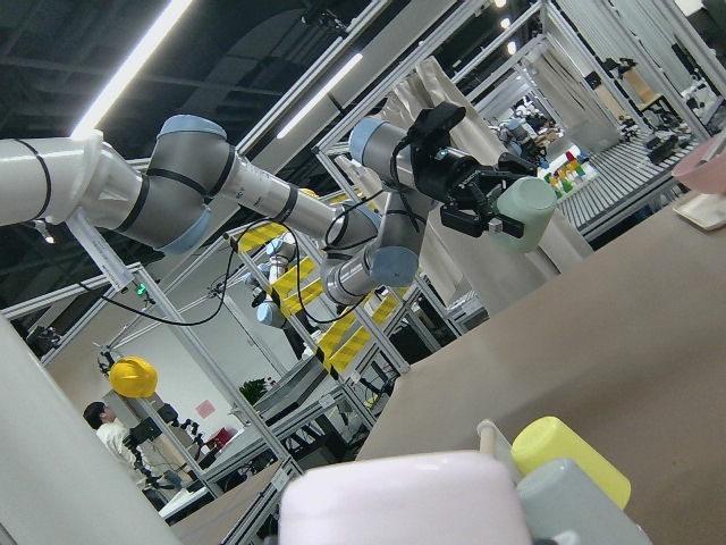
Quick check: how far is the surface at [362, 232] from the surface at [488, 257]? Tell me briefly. 120.2 centimeters or so.
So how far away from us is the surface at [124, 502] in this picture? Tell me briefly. 58.7 centimeters from the camera.
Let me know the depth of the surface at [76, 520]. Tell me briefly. 54.9 centimeters from the camera.
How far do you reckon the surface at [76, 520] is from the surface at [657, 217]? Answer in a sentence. My estimate is 138.2 centimeters.
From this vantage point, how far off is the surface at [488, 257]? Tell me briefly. 213.0 centimeters from the camera.
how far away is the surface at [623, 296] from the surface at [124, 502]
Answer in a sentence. I get 94.0 centimeters.
